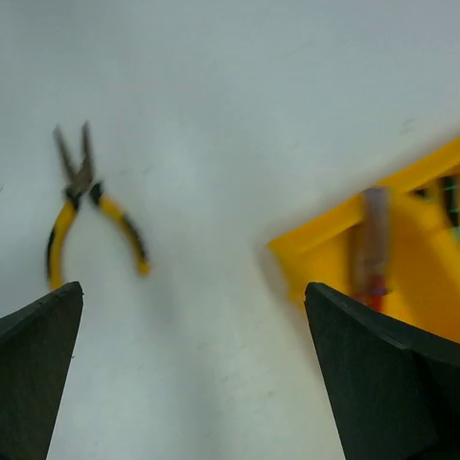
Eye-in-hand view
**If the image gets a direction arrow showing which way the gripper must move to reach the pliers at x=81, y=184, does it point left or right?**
left

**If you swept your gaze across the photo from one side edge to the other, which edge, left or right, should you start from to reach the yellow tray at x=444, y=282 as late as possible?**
left

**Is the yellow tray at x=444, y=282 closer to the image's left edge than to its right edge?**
no

